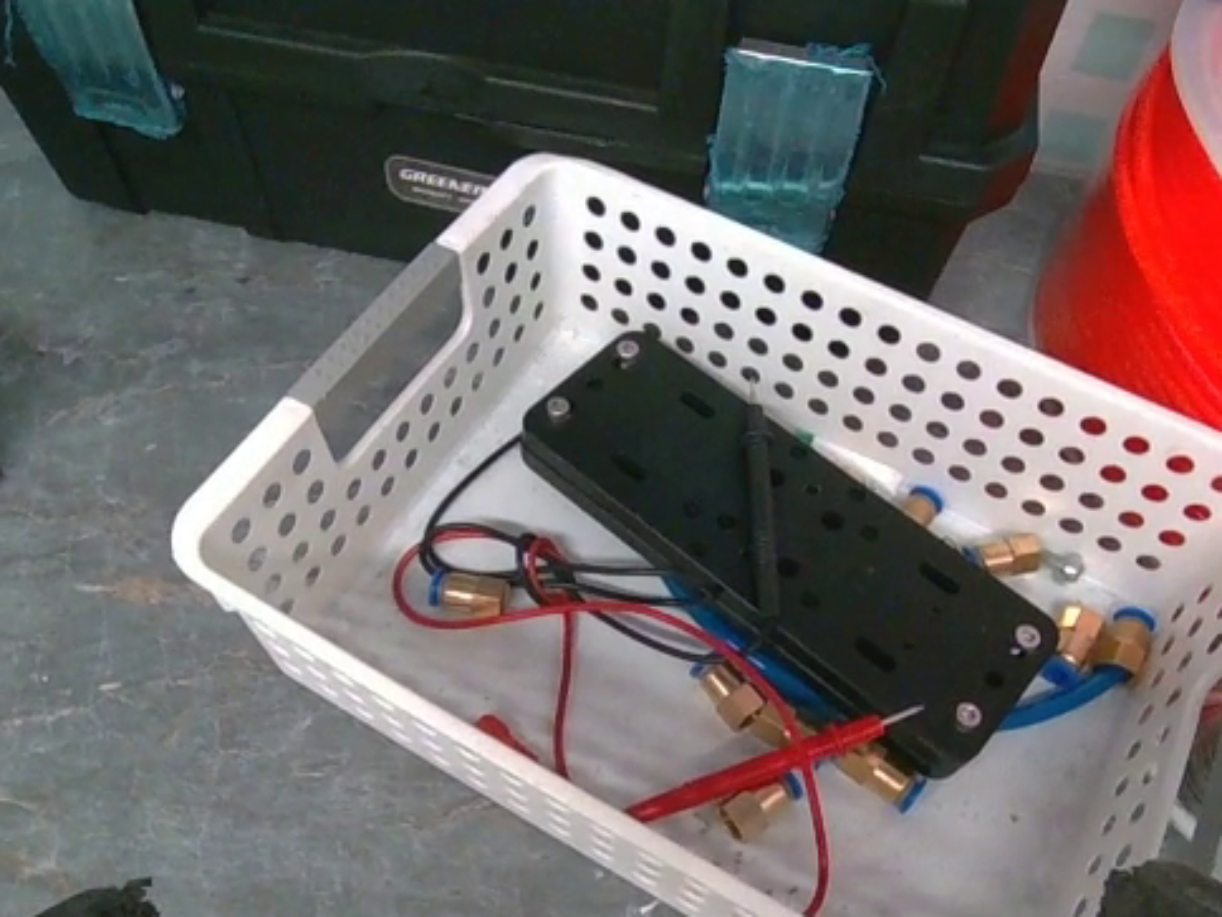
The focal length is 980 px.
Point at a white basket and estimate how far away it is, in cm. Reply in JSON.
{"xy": [980, 882], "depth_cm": 31.9}
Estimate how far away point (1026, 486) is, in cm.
35.8
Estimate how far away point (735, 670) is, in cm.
34.0
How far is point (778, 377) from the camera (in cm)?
38.3
